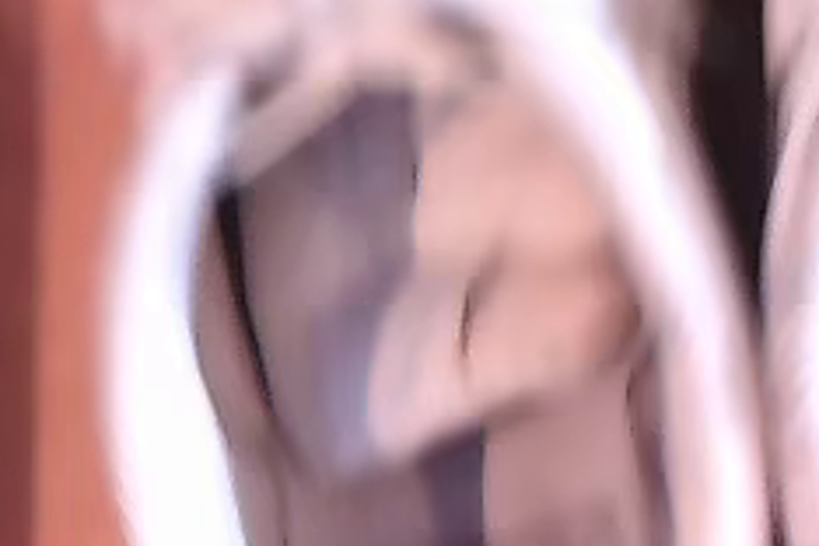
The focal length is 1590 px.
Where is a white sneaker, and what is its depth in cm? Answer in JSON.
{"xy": [435, 383], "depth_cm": 23.2}
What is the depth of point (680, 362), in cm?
19.2
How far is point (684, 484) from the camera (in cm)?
19.7
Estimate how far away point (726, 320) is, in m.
0.19
